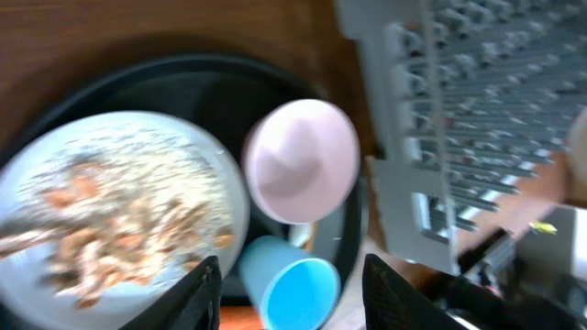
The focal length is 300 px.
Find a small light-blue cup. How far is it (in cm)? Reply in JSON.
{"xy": [280, 270], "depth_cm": 24.7}
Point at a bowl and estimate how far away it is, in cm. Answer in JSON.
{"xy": [300, 155], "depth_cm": 33.2}
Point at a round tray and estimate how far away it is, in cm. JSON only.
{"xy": [218, 90], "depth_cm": 27.7}
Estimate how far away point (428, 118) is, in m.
0.313
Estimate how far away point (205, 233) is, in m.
0.288
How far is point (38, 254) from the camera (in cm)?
22.1
